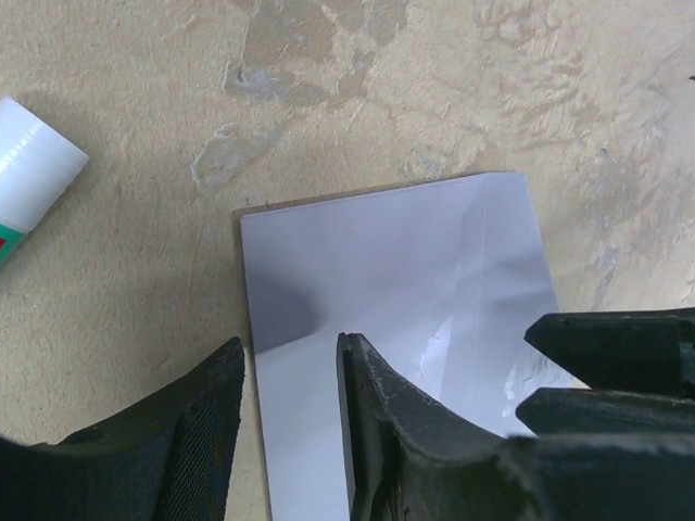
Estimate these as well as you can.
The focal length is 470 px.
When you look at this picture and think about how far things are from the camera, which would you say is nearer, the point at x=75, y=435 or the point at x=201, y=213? the point at x=75, y=435
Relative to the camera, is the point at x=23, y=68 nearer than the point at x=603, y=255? yes
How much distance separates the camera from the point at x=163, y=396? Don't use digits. nine centimetres
